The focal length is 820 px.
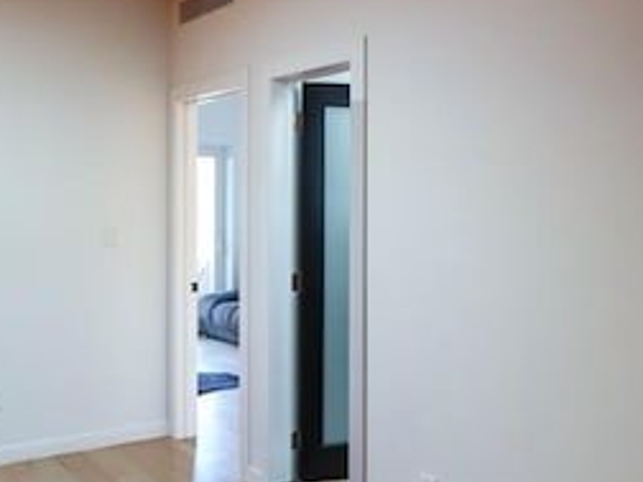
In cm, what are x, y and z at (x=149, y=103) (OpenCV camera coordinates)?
(-100, -80, 470)

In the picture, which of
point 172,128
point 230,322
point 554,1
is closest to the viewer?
point 554,1

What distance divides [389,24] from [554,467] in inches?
66.6

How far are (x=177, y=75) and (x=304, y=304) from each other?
163 cm

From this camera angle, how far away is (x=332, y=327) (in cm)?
411

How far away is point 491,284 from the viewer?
9.03ft

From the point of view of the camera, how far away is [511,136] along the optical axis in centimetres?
267

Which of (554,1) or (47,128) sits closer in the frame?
(554,1)

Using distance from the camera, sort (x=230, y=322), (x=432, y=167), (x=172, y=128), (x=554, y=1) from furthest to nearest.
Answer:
(x=230, y=322) > (x=172, y=128) > (x=432, y=167) > (x=554, y=1)

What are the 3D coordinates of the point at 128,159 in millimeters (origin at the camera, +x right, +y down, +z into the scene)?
(-1108, -469, 4642)

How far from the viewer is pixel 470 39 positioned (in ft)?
9.17

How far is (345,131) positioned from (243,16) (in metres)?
0.76

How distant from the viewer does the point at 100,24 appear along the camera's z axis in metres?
4.51

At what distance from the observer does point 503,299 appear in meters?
2.71

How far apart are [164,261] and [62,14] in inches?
59.3

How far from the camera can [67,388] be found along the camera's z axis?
4477 millimetres

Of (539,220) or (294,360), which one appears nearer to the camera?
(539,220)

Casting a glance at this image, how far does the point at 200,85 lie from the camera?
4404 millimetres

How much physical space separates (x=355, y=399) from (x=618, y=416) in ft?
3.93

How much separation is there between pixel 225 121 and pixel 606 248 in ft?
25.0

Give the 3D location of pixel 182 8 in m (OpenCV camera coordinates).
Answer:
(-0.80, -1.32, 4.61)

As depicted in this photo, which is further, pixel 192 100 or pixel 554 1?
pixel 192 100

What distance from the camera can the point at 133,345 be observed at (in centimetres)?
472
